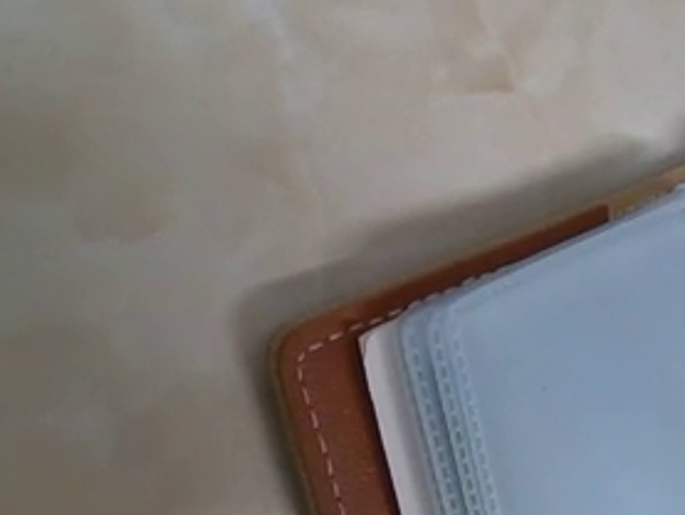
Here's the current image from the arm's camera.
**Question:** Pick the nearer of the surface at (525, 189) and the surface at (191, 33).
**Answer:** the surface at (191, 33)

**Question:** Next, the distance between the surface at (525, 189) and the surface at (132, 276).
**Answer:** 6cm

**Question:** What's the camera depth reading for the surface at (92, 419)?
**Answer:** 10cm

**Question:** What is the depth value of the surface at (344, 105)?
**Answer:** 12cm

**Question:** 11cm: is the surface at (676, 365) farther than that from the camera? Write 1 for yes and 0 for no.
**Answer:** 1

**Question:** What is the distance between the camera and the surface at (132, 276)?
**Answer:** 11cm

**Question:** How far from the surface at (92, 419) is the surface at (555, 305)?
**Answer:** 6cm

